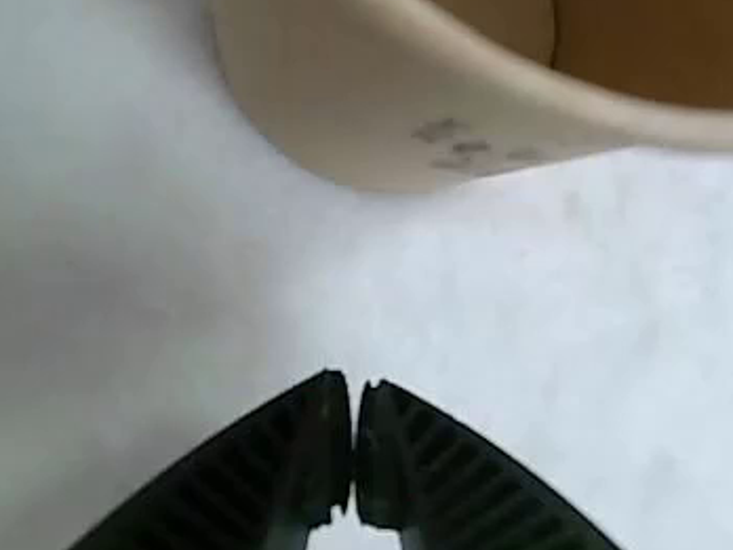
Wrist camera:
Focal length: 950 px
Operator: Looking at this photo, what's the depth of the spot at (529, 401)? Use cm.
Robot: 16.4 cm
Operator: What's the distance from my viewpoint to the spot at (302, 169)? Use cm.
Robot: 15.6 cm
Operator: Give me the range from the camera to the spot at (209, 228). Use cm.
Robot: 15.2 cm
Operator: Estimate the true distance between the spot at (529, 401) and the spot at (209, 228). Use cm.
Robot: 6.1 cm
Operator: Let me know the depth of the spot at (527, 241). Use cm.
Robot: 16.5 cm
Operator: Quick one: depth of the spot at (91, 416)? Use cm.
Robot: 14.6 cm
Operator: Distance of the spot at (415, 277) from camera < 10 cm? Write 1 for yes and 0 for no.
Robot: 0
